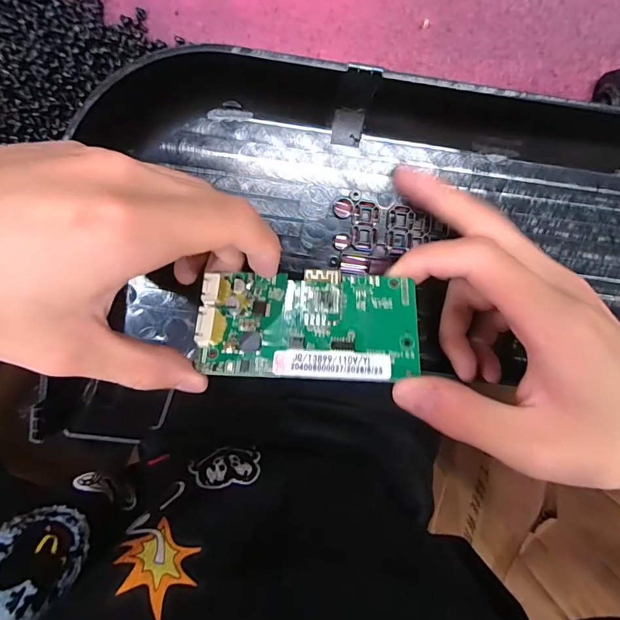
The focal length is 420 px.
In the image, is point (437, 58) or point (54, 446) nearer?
point (437, 58)

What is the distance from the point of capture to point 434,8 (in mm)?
207

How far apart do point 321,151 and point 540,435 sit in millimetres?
163

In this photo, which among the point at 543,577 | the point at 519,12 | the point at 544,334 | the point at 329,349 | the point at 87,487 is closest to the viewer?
the point at 544,334

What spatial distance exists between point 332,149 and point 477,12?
0.103 meters

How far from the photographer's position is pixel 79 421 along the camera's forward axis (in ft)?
0.728

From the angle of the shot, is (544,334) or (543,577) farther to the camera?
(543,577)

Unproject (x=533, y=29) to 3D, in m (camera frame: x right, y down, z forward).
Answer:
(0.118, -0.148, 0.212)

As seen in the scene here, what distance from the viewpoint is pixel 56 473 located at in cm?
29.7

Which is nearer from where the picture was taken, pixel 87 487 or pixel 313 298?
pixel 313 298

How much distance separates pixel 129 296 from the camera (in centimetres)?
22.6

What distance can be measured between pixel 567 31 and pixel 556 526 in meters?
0.537

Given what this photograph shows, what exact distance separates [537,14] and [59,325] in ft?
0.875

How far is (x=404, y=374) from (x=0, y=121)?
22.6cm

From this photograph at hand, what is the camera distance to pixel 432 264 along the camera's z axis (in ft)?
0.601

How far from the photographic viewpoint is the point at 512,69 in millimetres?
215

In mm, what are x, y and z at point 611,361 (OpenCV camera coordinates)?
(112, 18, 157)

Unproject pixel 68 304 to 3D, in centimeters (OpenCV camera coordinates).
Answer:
(-7.6, -0.2, 13.5)

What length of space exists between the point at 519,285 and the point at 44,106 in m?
0.232

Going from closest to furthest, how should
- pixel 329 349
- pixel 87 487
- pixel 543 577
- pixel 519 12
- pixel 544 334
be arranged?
pixel 544 334 → pixel 329 349 → pixel 519 12 → pixel 87 487 → pixel 543 577

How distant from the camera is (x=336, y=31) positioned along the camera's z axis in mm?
207

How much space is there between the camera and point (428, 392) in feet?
0.561

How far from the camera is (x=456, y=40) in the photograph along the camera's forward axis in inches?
8.31
